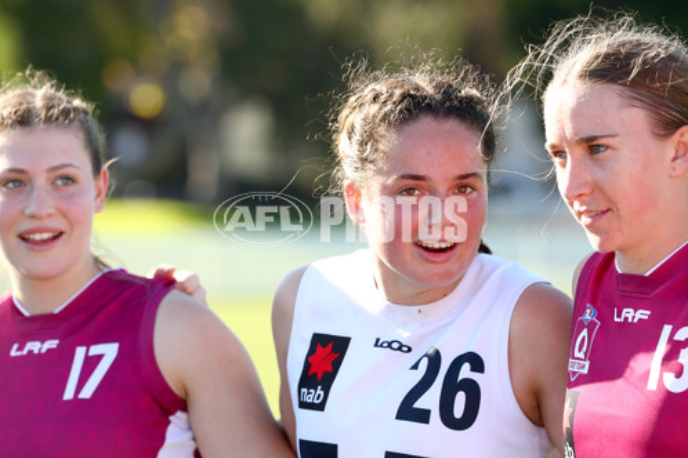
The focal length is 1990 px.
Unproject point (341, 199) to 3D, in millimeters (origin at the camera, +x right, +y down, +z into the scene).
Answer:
(-6, -90, 6066)

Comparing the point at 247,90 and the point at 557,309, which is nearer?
the point at 557,309

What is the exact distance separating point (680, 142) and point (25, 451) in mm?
1900

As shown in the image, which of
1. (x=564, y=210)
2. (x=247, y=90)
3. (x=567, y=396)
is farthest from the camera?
(x=247, y=90)

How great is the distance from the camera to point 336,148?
5940mm

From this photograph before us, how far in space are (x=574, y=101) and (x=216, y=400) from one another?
1.34 meters

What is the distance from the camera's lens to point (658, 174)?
469 cm

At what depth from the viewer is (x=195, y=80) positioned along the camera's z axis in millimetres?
68285

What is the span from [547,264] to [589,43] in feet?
83.5

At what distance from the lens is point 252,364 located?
5.69 metres

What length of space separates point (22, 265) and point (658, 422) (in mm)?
2098

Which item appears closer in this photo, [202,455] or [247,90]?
[202,455]

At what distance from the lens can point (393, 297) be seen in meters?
5.44

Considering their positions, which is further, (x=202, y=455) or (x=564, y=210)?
(x=564, y=210)

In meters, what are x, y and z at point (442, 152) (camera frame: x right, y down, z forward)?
(0.26, -0.20, 5.15)

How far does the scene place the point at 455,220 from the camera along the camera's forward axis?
16.6 feet

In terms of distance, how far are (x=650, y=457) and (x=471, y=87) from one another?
157 cm

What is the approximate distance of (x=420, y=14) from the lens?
2424 inches

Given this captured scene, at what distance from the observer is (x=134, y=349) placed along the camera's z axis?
214 inches

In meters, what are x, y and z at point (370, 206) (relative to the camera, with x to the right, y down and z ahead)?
(0.07, -0.06, 5.36)

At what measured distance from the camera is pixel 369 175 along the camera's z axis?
17.6 ft

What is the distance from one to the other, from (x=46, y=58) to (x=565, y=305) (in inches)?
2274

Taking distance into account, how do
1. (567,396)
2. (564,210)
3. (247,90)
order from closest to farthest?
(567,396), (564,210), (247,90)
